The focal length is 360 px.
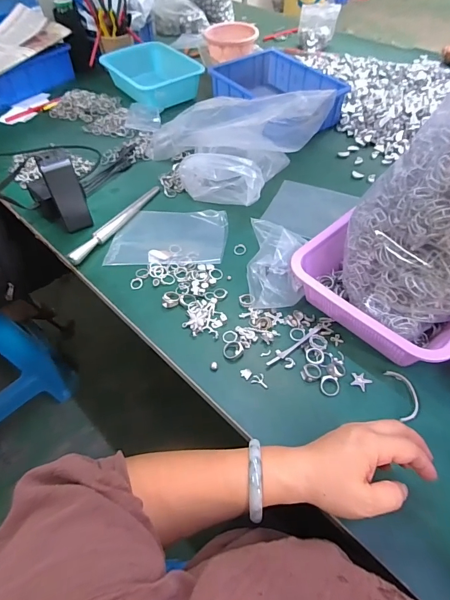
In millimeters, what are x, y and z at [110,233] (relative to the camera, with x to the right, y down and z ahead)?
(-202, -117, 642)

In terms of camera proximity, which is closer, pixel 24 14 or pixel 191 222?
pixel 191 222

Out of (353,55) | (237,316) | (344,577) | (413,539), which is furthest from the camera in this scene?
(353,55)

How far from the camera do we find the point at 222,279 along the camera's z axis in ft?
1.913

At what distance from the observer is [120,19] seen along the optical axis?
1.017 meters

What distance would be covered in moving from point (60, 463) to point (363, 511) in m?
0.247

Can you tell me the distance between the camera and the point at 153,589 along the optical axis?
0.179 meters

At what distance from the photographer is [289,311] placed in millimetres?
537

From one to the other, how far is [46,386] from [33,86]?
2.874 feet

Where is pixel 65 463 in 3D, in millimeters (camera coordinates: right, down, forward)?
(-130, 133, 291)

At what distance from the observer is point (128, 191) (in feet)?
2.518

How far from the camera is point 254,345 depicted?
1.659ft

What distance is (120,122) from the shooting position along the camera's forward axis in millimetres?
862

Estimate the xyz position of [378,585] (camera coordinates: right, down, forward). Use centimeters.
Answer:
(10.5, 19.6, 24.8)

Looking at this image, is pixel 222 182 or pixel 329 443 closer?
pixel 329 443

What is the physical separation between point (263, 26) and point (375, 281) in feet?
4.666

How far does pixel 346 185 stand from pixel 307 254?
30.3cm

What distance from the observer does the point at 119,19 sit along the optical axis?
1.016 m

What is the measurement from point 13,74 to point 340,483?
1.181 m

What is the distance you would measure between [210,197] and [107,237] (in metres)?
0.206

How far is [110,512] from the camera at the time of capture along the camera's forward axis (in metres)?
0.260

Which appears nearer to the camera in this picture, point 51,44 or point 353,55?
point 51,44

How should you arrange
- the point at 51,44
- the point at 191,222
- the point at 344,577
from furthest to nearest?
the point at 51,44 → the point at 191,222 → the point at 344,577
